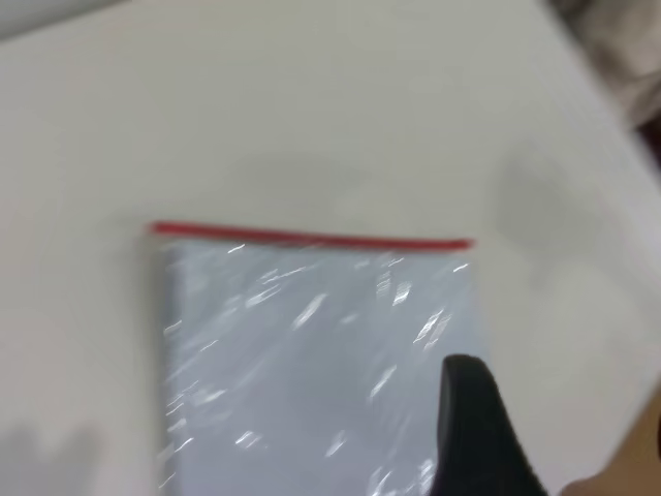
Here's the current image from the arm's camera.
When the surface at 255,20 and the surface at 116,267 are compared by camera distance, the farther is the surface at 255,20.
The z-distance from the camera to the surface at 70,250 is 45.8 centimeters.
Measured point to point, the surface at 70,250 and the surface at 255,20 are 28.4 centimeters apart.
Along the camera's viewing axis, the surface at 21,435 is 41.5 centimeters out.
